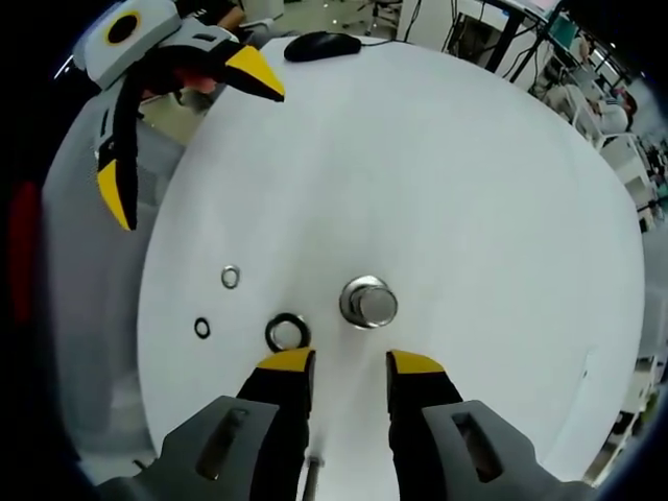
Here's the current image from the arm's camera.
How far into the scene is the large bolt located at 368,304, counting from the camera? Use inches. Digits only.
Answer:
3.7
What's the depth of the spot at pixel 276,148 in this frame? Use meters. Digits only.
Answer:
0.184
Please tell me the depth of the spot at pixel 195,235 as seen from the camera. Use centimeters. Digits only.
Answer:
17.1
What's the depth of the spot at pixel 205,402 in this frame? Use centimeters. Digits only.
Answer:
14.2
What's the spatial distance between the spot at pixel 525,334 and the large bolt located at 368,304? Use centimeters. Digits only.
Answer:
18.2
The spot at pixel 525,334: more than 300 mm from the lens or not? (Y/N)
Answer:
N
